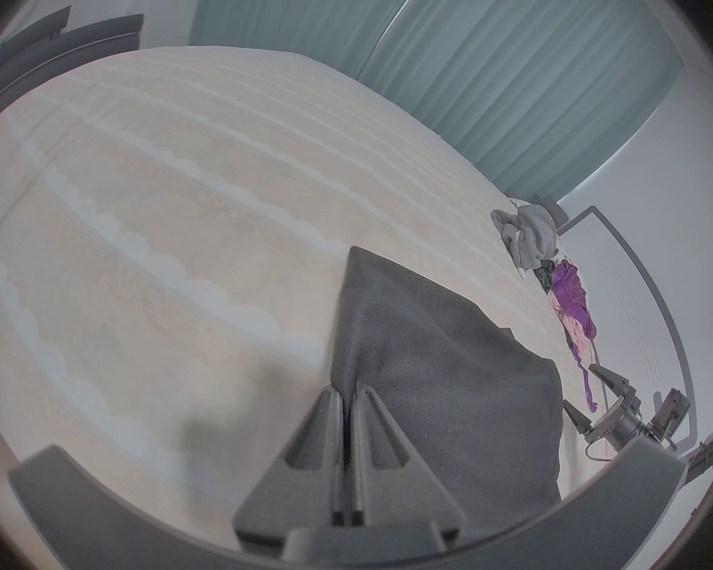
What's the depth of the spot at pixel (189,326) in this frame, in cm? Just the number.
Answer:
8.3
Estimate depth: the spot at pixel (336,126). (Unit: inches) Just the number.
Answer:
11.4
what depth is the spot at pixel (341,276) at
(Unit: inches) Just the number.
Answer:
5.8
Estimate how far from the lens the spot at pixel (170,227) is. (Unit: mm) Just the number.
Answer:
98
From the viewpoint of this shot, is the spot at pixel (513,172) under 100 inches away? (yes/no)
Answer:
Yes.
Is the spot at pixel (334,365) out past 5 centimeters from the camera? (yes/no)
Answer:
Yes.
